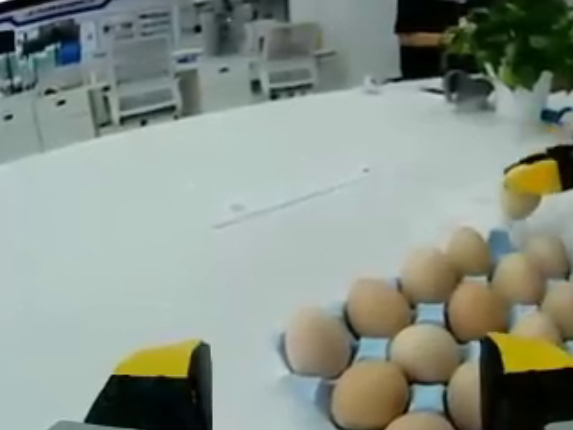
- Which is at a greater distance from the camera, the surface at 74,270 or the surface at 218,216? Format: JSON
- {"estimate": "surface at 218,216"}
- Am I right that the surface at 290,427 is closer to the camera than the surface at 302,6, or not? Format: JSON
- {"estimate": true}
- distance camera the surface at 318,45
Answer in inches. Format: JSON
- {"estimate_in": 111.9}
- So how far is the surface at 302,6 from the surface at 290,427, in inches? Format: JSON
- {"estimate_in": 154.5}
